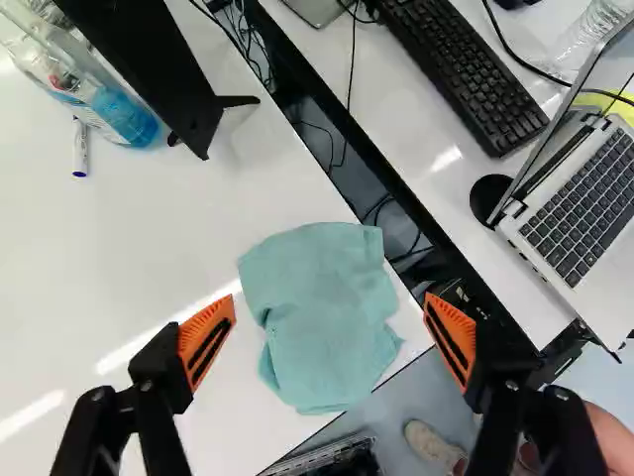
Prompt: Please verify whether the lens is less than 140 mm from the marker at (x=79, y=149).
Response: no

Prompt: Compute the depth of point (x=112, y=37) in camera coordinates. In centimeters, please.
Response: 16.4

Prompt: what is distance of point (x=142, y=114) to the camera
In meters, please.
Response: 0.328

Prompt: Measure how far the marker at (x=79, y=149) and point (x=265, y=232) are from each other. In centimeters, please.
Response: 31.1

